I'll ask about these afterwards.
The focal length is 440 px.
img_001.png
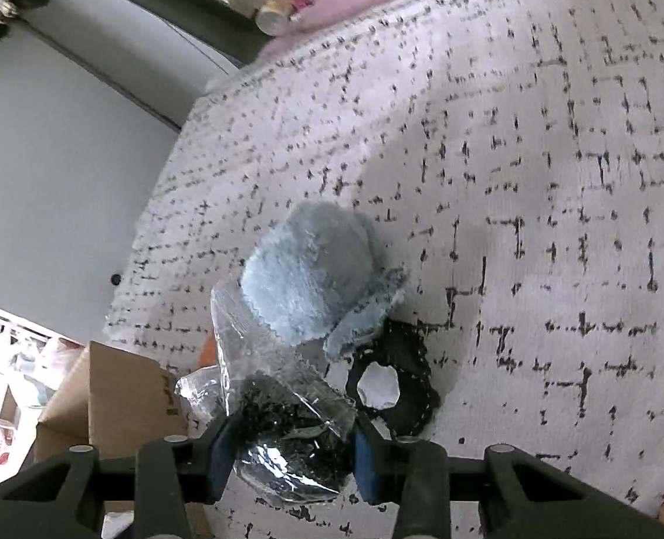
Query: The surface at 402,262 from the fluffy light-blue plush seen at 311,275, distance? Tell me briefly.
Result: I get 0.070 m.
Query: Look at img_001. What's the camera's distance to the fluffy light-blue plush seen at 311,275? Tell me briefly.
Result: Close to 0.241 m.
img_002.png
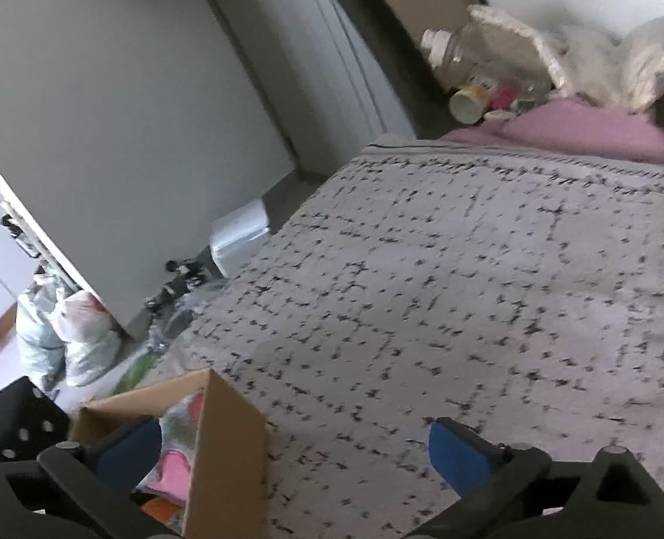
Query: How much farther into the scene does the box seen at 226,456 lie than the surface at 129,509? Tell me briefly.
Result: It's 0.211 m deeper.
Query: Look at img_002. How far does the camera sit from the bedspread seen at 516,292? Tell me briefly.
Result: Its depth is about 0.362 m.
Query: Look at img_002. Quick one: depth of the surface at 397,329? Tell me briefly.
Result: The depth is 0.392 m.
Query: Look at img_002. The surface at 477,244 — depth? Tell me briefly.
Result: Roughly 0.422 m from the viewpoint.
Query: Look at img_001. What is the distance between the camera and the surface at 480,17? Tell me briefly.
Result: 0.337 m from the camera.
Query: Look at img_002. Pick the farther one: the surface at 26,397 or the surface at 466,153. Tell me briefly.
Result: The surface at 26,397, I'd say.
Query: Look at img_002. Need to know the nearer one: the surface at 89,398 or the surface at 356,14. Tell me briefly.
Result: The surface at 356,14 is closest.
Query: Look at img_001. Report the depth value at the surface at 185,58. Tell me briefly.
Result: About 1.247 m.
